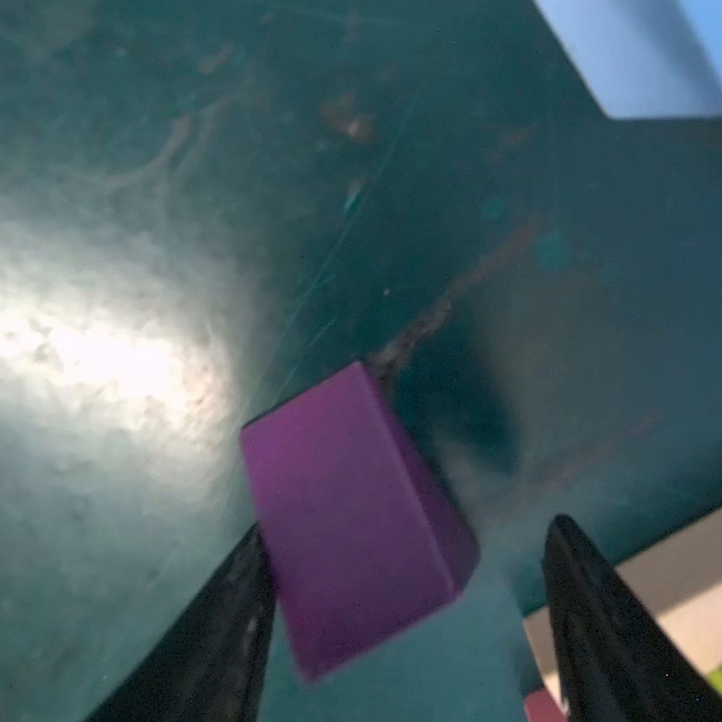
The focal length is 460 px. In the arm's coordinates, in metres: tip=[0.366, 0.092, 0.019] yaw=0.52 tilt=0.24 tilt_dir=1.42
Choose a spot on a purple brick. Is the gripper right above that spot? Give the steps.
Purple brick: pixel (367, 536)
Going straight down, the gripper lands at: (398, 528)
Error right in the image: about -0.007 m
Error up in the image: about 0.016 m
Image right, in the arm's axes = (cos(yaw), sin(yaw)) = (cos(0.52), sin(0.52)) = (0.868, 0.497)
Image up, in the arm's axes = (-sin(yaw), cos(yaw)) = (-0.497, 0.868)
Move = error right * image right + error up * image up = -0.007 * (0.868, 0.497) + 0.016 * (-0.497, 0.868) = (-0.014, 0.010) m
Goal = tip + move = (0.366, 0.092) + (-0.014, 0.010) = (0.352, 0.102) m
Length of the move = sqrt((-0.014)^2 + 0.010^2) = 0.017 m
Lined up (within 0.02 m)? 0.017 < 0.02, so yes
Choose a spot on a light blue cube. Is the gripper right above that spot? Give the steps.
Light blue cube: pixel (690, 1)
Going straight down, the gripper lands at: (398, 528)
Error right in the image: about 0.030 m
Error up in the image: about 0.090 m
Image right, in the arm's axes = (cos(yaw), sin(yaw)) = (cos(0.52), sin(0.52)) = (0.868, 0.497)
Image up, in the arm's axes = (-sin(yaw), cos(yaw)) = (-0.497, 0.868)
Move = error right * image right + error up * image up = 0.030 * (0.868, 0.497) + 0.090 * (-0.497, 0.868) = (-0.019, 0.093) m
Goal = tip + move = (0.366, 0.092) + (-0.019, 0.093) = (0.347, 0.185) m
Length of the move = sqrt((-0.019)^2 + 0.093^2) = 0.095 m
Lined up (within 0.02 m)? 0.095 >= 0.02, so no
